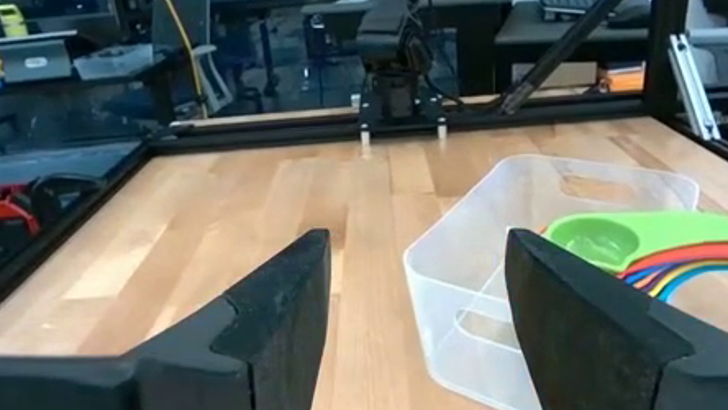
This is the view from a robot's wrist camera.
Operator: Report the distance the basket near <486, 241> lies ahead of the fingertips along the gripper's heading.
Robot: 27.2 cm
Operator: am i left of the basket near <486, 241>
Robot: yes
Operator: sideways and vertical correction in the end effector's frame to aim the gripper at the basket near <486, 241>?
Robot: right 8.2 cm, down 14.9 cm
